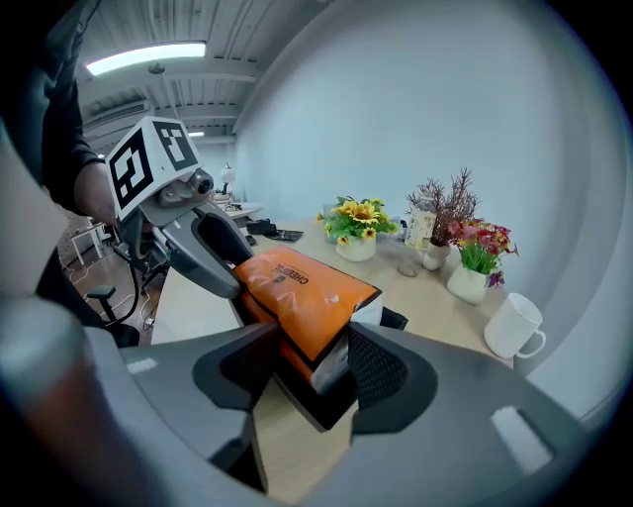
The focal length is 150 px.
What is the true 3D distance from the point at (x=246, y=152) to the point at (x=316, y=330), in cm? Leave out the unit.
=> 365.4
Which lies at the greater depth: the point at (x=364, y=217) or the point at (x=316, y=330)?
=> point at (x=364, y=217)
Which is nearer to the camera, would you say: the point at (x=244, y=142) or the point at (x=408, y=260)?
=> point at (x=408, y=260)
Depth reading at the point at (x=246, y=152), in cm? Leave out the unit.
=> 267.5
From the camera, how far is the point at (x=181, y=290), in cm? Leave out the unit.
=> 29.0
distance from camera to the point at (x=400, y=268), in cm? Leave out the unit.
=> 39.4
